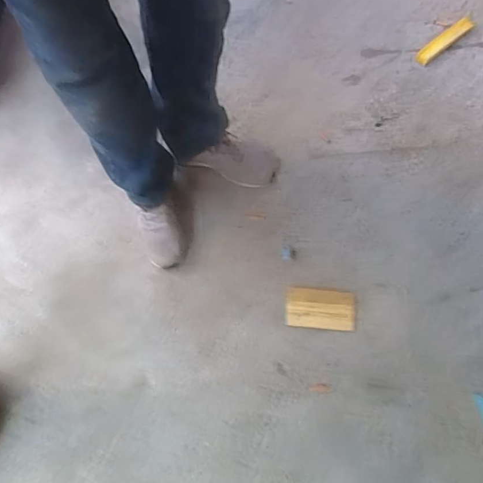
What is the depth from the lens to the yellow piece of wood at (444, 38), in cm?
113.5
